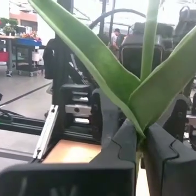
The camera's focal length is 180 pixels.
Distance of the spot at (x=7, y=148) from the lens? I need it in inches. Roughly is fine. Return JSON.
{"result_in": 71}

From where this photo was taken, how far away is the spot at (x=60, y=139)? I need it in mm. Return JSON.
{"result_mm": 556}

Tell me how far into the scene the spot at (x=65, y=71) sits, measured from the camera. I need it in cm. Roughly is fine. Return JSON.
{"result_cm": 50}

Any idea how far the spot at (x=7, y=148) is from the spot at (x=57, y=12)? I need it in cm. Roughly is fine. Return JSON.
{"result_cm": 197}

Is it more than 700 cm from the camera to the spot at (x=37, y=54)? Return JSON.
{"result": false}

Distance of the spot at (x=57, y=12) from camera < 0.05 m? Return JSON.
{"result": false}

